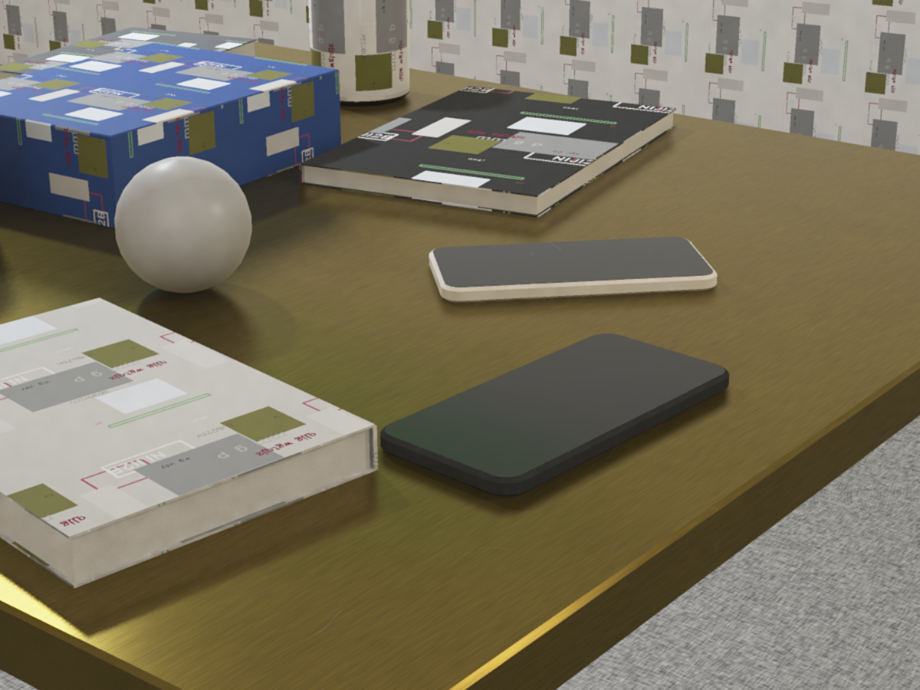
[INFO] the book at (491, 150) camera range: 43.4 in
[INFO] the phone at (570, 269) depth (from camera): 35.4 in
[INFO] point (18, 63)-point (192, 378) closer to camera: point (192, 378)
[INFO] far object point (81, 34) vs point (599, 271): point (81, 34)
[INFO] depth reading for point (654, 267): 35.5 in
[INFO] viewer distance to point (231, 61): 45.6 in
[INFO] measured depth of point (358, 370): 31.2 in
